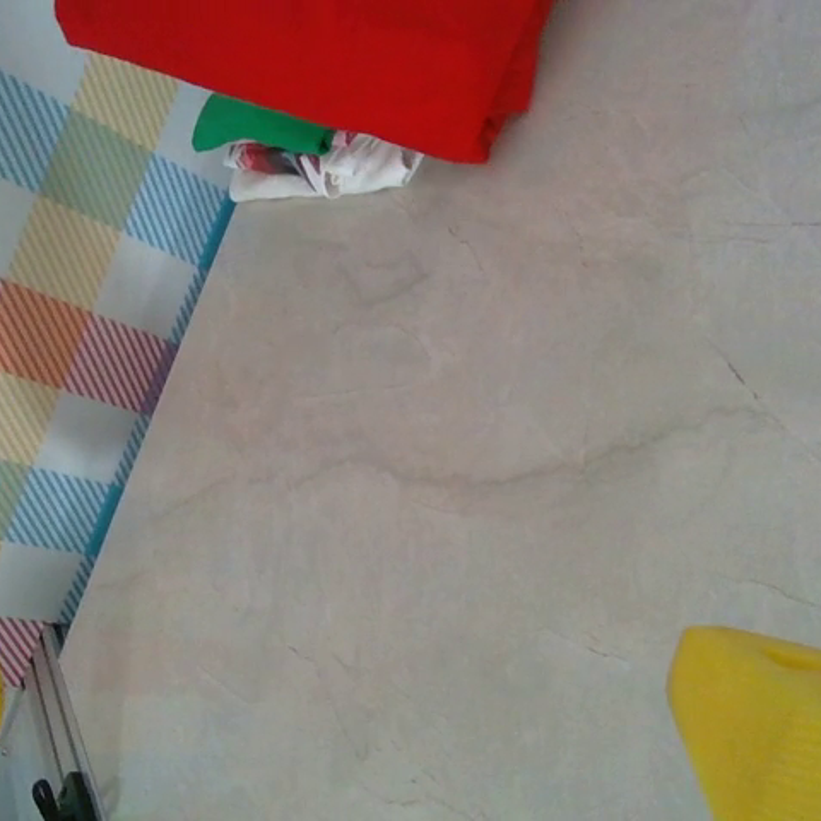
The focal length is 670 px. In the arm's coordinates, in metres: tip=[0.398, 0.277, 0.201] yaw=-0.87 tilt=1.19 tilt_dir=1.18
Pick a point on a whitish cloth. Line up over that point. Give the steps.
Whitish cloth: at (330, 168)
Where the gripper would land: (803, 727)
Error right in the picture ≈ -0.161 m
Error up in the picture ≈ 0.352 m
Picture right, in the arm's axes = (cos(yaw), sin(yaw)) = (cos(-0.87), sin(-0.87)) = (0.645, -0.764)
Picture up, in the arm's axes = (-sin(yaw), cos(yaw)) = (0.764, 0.645)
Move = error right * picture right + error up * picture up = -0.161 * (0.645, -0.764) + 0.352 * (0.764, 0.645) = (0.165, 0.350) m
Goal = tip + move = (0.398, 0.277) + (0.165, 0.350) = (0.563, 0.627) m
Length of the move = sqrt(0.165^2 + 0.350^2) = 0.387 m
Already lined up (within 0.02 m)? 0.387 >= 0.02, so no
